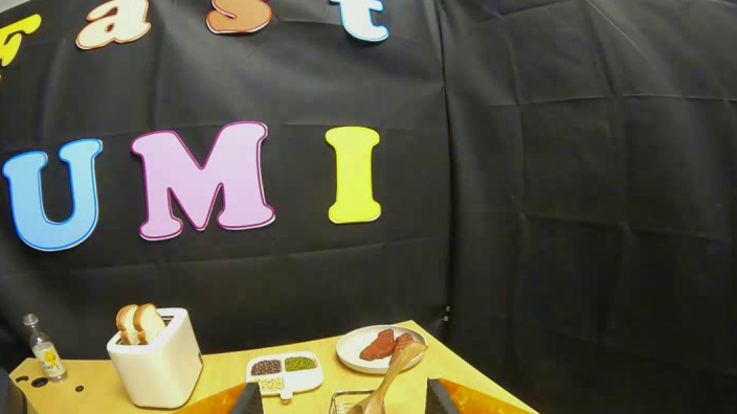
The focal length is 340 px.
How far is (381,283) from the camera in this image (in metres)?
1.027

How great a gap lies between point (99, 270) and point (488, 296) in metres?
1.209

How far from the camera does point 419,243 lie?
1096 millimetres

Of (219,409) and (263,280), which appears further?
(263,280)

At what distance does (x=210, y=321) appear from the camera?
786 millimetres

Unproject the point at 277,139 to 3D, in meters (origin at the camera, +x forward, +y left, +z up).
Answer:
(0.889, 0.246, 0.216)

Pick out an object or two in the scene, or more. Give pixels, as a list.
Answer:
- wooden spoon (382,383)

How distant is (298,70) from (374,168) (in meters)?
0.415

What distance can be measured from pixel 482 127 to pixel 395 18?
579 millimetres

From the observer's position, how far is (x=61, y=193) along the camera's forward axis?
0.617 m

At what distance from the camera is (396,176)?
1.061 m

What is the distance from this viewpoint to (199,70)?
30.70 inches

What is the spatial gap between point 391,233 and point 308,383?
59.6 centimetres

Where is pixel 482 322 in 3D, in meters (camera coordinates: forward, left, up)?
(1.071, -0.410, -0.450)

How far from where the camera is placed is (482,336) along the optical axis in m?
1.059

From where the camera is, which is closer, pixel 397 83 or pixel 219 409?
pixel 219 409

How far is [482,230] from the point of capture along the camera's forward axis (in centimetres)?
111.0
